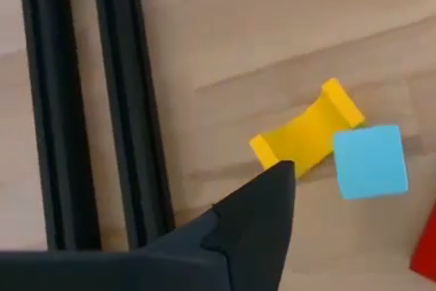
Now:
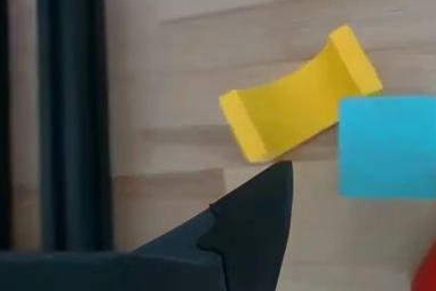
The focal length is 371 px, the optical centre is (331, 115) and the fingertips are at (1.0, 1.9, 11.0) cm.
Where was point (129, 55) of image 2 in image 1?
[176, 117]
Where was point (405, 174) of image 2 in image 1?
[380, 179]
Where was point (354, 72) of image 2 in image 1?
[342, 111]
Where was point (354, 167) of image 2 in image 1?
[349, 179]
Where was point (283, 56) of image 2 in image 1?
[289, 104]
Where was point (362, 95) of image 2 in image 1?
[349, 127]
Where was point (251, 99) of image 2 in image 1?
[271, 139]
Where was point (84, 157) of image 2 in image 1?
[153, 198]
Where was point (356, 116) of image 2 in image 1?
[346, 143]
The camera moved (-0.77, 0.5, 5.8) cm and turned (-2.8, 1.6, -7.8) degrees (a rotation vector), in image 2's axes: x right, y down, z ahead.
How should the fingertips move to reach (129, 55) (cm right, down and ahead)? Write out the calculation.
Match in image 1: (176, 117)
Lens distortion: small
Without the rotation = (176, 117) rotated by (2.8, -1.6, 7.8) degrees = (166, 77)
Disparity in x = 166 - 129 = 37 px
Pixels from centre = 166 - 331 = -165 px
Depth = (focal length · move right - pixels from centre · move ahead) / disparity = (371 · (-0.77) - (-165) · 5.8) / 37 = (-285.67 - (-957)) / 37 = 671.33 / 37 = 18.1 cm
Right of the camera = (x - centre x) · depth / focal length = (129 - 331) · 18.1 / 371 = -9.9 cm
Down from the camera = (y - centre y) · depth / focal length = (55 - 115) · 18.1 / 371 = -2.9 cm
Offset = (right, down, depth) - fingertips = (-9.9, -2.9, 18.1) - (1.0, 1.9, 11.0) = (-10.9, -4.8, 7.1) cm
Between the fingers? no
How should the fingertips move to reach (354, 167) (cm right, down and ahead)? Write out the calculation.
Match in image 1: (349, 179)
Lens distortion: small
Without the rotation = (349, 179) rotated by (2.8, -1.6, 7.8) degrees = (331, 162)
Disparity in x = 331 - 354 = -23 px
Pixels from centre = 331 - 331 = 0 px
Depth = (focal length · move right - pixels from centre · move ahead) / disparity = (371 · (-0.77) - 0 · 5.8) / (-23) = (-285.67 - 0) / (-23) = -285.67 / (-23) = 12.4 cm
Right of the camera = (x - centre x) · depth / focal length = (354 - 331) · 12.4 / 371 = 0.8 cm
Down from the camera = (y - centre y) · depth / focal length = (167 - 115) · 12.4 / 371 = 1.7 cm
Offset = (right, down, depth) - fingertips = (0.8, 1.7, 12.4) - (1.0, 1.9, 11.0) = (-0.2, -0.2, 1.4) cm
Between the fingers? maybe
